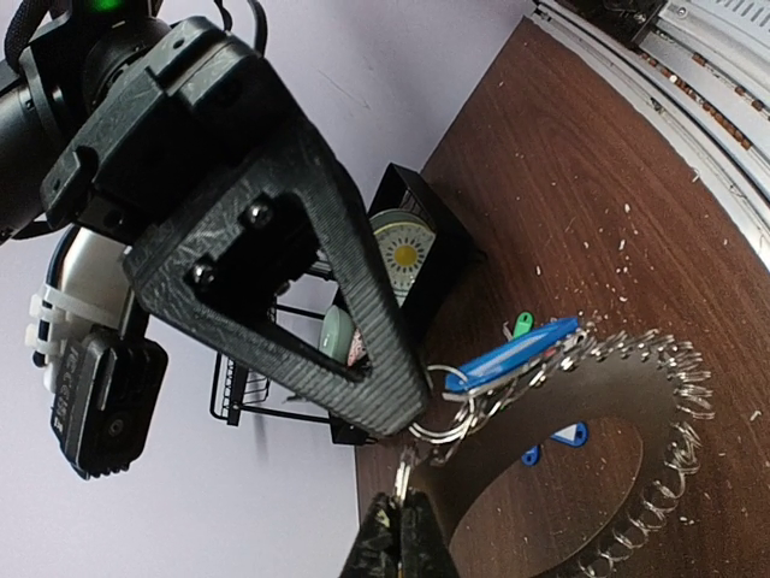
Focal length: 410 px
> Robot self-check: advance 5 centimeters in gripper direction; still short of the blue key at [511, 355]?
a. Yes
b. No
b. No
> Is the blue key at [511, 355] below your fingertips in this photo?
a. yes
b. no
b. no
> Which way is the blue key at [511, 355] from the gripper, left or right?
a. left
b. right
b. right
